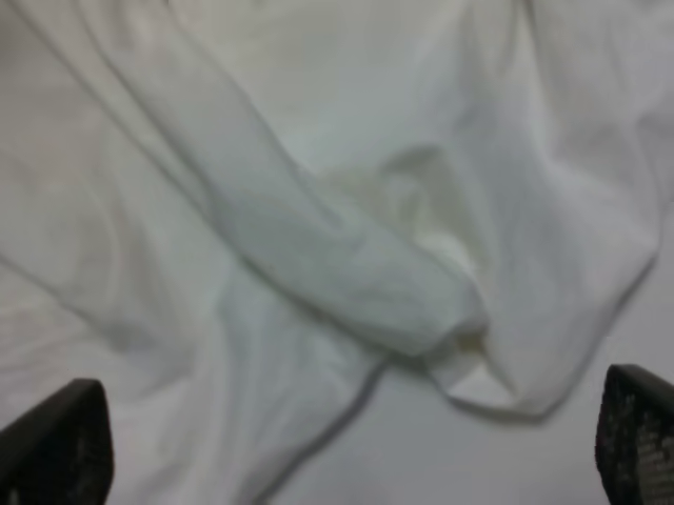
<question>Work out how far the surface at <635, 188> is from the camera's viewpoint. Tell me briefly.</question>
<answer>It's about 31.4 cm away.</answer>
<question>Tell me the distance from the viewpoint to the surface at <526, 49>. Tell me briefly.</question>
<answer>Somewhere near 31.4 cm.</answer>
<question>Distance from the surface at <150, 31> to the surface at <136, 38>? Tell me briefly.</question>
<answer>Somewhere around 0.8 cm.</answer>
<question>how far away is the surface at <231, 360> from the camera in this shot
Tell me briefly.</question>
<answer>Roughly 31.2 cm.</answer>
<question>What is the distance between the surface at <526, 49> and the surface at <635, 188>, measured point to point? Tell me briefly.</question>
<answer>I'd say 8.6 cm.</answer>
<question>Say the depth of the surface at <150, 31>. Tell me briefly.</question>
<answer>That's 31.3 cm.</answer>
